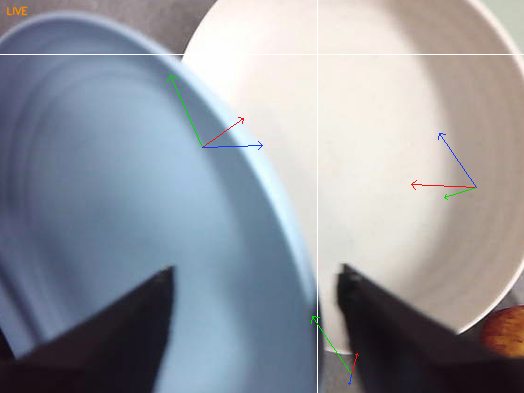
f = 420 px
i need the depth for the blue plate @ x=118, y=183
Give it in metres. 0.18 meters
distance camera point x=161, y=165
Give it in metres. 0.17 meters
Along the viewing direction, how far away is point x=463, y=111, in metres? 0.18 meters
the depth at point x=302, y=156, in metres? 0.24 meters
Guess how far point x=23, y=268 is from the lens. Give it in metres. 0.23 meters
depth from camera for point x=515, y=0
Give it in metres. 0.27 meters
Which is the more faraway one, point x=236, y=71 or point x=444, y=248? Point x=236, y=71
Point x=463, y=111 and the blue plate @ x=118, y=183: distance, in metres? 0.15 meters
